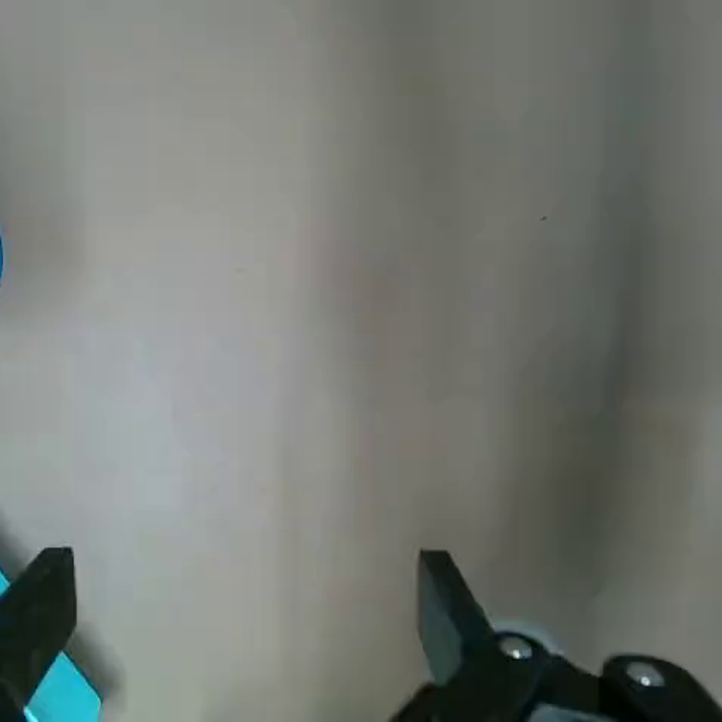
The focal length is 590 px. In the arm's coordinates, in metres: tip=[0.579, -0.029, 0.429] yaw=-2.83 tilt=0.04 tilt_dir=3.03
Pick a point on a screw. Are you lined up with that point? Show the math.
Screw: at (641, 673)
Spot straight below the gripper: (263, 358)
Offset right in the picture ≈ 0.063 m
Offset up in the picture ≈ 0.012 m, after correcting for the viewing angle (in raw pixels, the point is below the landing spot)
Picture right, in the arm's axes = (cos(yaw), sin(yaw)) = (cos(-2.83), sin(-2.83)) = (-0.952, -0.307)
Picture up, in the arm's axes = (-sin(yaw), cos(yaw)) = (0.307, -0.952)
Move = offset right × picture right + offset up × picture up = 0.063 × (-0.952, -0.307) + 0.012 × (0.307, -0.952) = (-0.056, -0.031) m
New position = tip + move = (0.579, -0.029) + (-0.056, -0.031) = (0.523, -0.060) m
Distance to move = √((-0.056)² + (-0.031)²) = 0.064 m
Lined up (within 0.02 m)? 0.064 ≥ 0.02, so no
